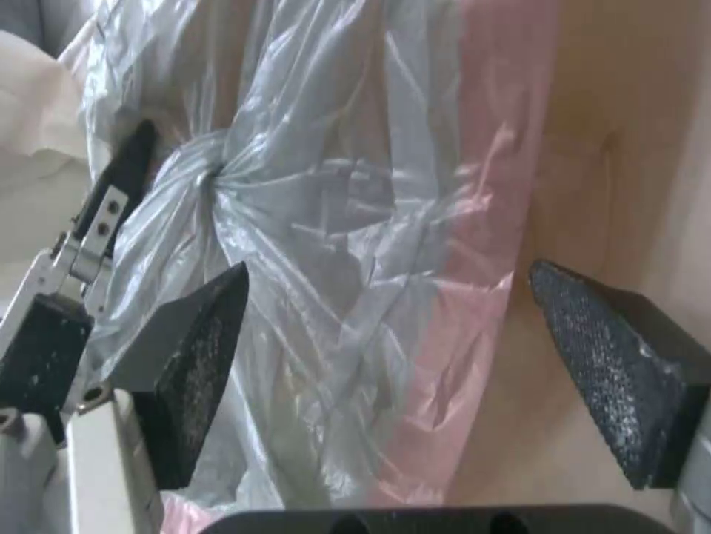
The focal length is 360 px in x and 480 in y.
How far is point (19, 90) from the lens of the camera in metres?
0.344
